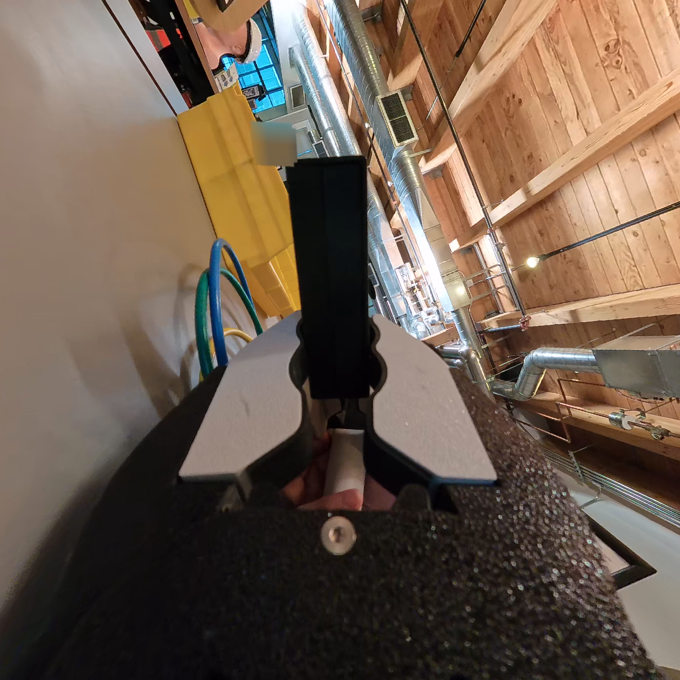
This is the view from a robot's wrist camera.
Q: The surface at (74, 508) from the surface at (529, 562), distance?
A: 99 mm
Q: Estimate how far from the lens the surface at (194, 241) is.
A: 259 mm
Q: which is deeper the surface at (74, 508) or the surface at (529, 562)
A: The surface at (74, 508)
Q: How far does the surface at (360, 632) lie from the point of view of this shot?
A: 39 mm
